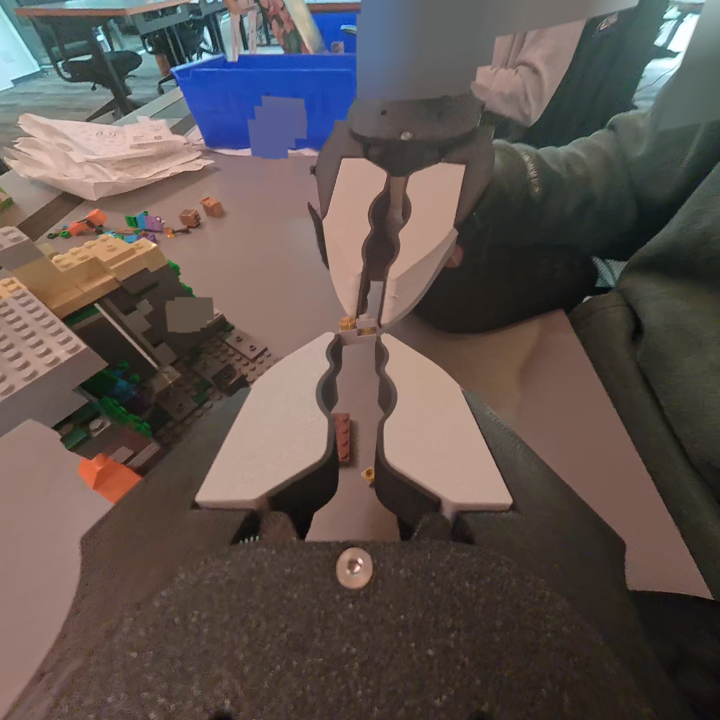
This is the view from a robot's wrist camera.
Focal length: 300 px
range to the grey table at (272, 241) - 0.345 m
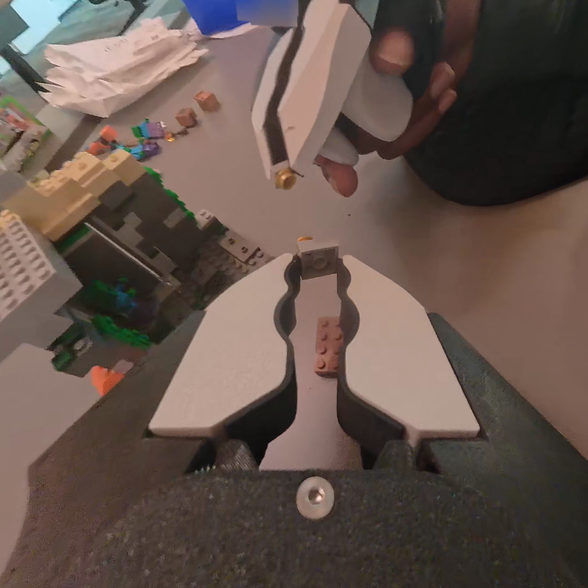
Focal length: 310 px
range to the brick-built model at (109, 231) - 0.208 m
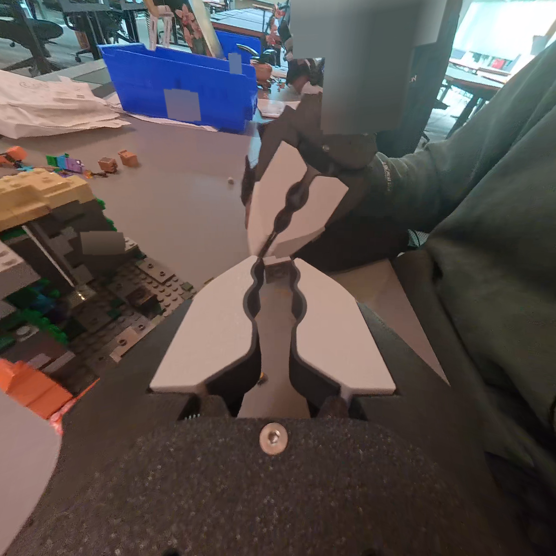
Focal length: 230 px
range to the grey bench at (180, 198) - 0.323 m
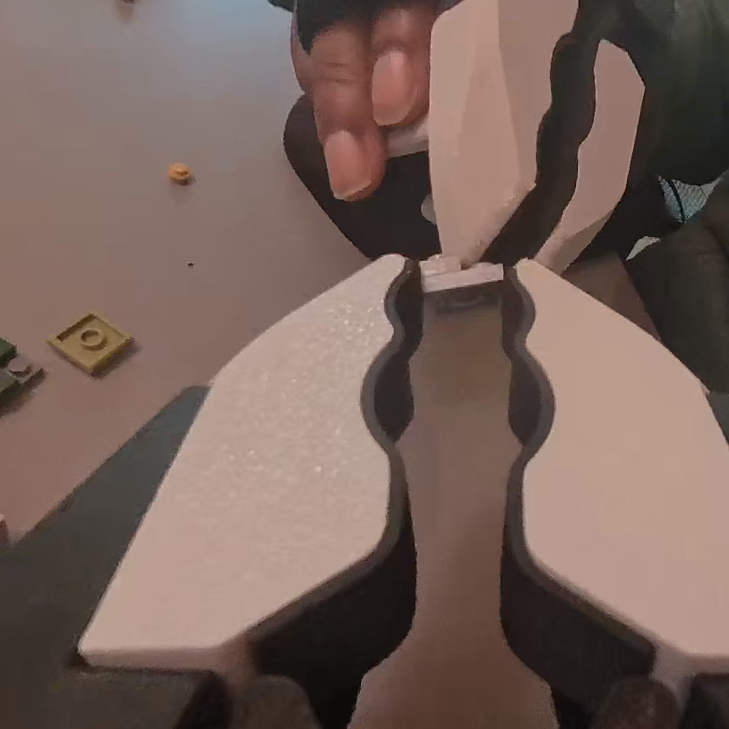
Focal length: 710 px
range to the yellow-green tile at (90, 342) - 0.220 m
